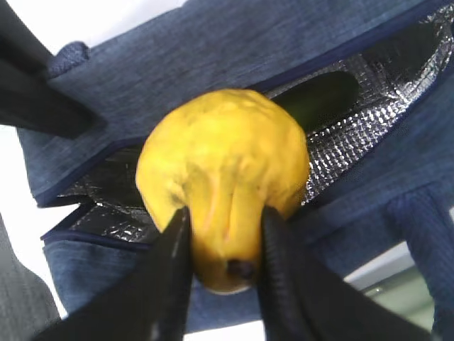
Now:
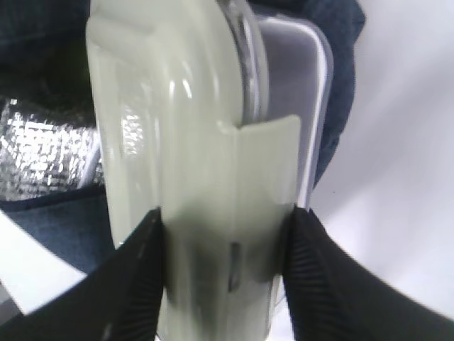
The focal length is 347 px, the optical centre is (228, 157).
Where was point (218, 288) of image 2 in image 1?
out of view
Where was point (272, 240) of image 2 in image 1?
moved
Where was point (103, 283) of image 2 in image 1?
on the gripper
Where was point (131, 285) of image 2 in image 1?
on the gripper
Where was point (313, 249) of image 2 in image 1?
on the gripper
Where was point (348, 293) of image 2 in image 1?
on the gripper
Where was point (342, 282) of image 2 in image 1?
on the gripper
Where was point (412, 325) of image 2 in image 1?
on the gripper
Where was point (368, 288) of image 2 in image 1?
on the gripper
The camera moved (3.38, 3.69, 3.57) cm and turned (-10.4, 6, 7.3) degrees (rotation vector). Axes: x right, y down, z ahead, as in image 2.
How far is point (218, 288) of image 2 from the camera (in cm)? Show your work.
In image 1: out of view, so can't triangulate
Depth by eye ~ 11.0 cm
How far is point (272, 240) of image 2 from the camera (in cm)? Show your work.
In image 1: it moved, so can't triangulate
Depth by eye ~ 10.8 cm
